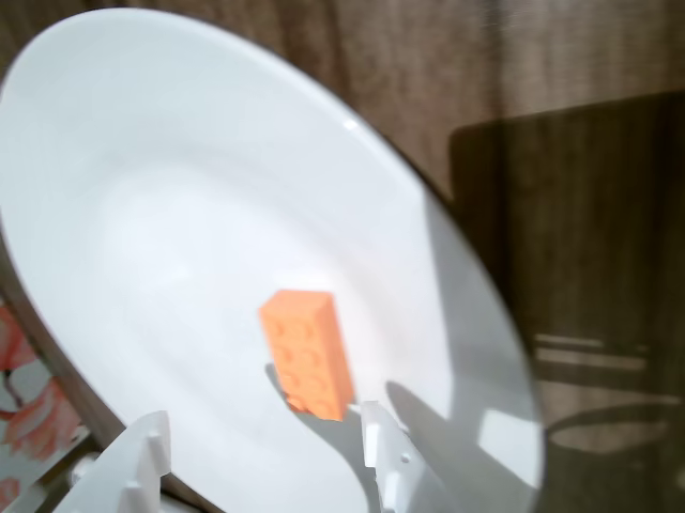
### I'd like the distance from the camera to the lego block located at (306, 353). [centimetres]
9.4 cm

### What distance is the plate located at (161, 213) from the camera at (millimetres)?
111 mm

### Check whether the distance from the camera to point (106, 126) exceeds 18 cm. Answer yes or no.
no

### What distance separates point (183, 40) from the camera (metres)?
0.067 m

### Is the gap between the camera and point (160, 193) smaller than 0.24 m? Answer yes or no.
yes

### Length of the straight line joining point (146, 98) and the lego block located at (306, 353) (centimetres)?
7.0 cm

